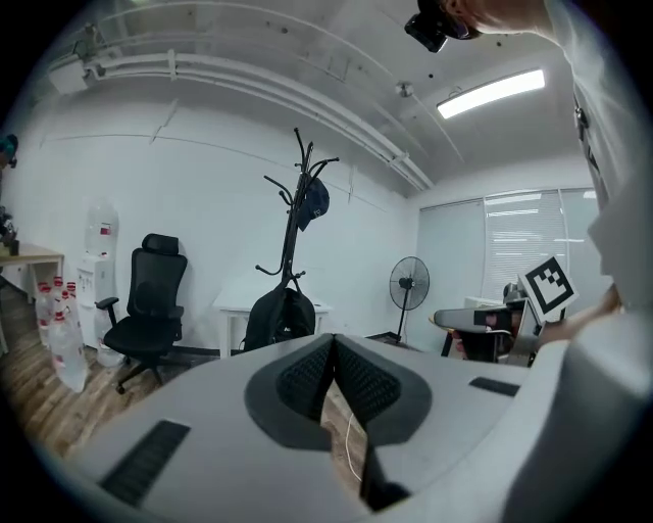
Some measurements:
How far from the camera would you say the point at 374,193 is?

2.25 m.

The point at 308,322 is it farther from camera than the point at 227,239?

Nope.

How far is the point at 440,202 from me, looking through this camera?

2.09 m.

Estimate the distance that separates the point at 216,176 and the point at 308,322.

1.61 m.

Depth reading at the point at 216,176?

1.22 m.

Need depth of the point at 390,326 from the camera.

2.50 m.

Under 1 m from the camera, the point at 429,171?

Nope.

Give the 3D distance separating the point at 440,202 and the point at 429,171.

0.73 m.

